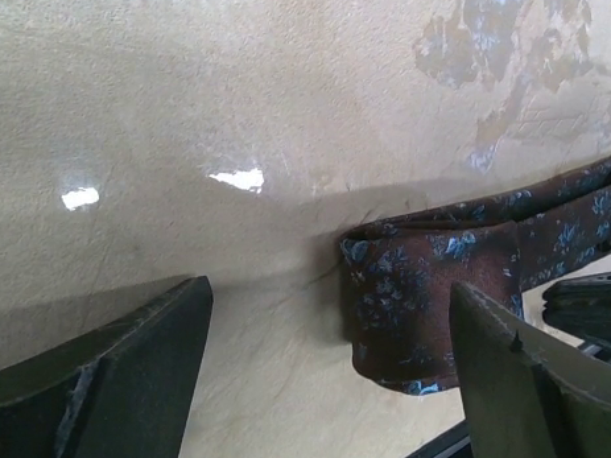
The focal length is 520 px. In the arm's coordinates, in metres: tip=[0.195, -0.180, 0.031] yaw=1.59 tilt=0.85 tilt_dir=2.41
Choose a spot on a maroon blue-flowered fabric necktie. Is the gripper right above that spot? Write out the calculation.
Maroon blue-flowered fabric necktie: at (510, 242)
Going straight down, the gripper lands at: (278, 263)
Offset right in the picture ≈ 0.073 m
Offset up in the picture ≈ 0.002 m
Picture right, in the arm's axes = (cos(yaw), sin(yaw)) = (cos(1.59), sin(1.59)) = (-0.019, 1.000)
Picture up, in the arm's axes = (-sin(yaw), cos(yaw)) = (-1.000, -0.019)
Move = offset right * picture right + offset up * picture up = 0.073 * (-0.019, 1.000) + 0.002 * (-1.000, -0.019) = (-0.003, 0.073) m
Goal = tip + move = (0.195, -0.180) + (-0.003, 0.073) = (0.192, -0.107) m
Length of the move = sqrt((-0.003)^2 + 0.073^2) = 0.073 m
Lined up (within 0.02 m)? 0.073 >= 0.02, so no
